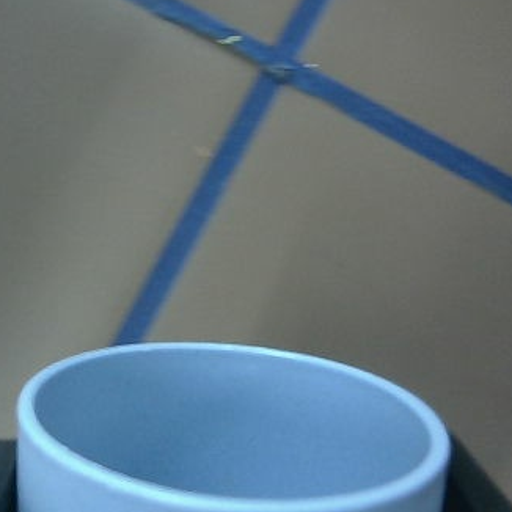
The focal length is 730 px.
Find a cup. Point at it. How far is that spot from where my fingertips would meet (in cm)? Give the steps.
Where the fingertips would meet: at (216, 461), depth ≈ 16.0 cm
Cup: at (175, 456), depth ≈ 17.4 cm
Ahead = object depth - fingertip depth = 17.4 - 16.0 = 1.4 cm
Right of the fingertips ≈ -0.9 cm
Down from the fingertips ≈ 0.4 cm
Distance = √(ahead² + right² + down²) = √(1.4² + (-0.9)² + 0.4²) = 1.7 cm
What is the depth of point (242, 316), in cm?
27.2
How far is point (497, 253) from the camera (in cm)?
27.7
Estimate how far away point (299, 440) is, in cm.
17.4
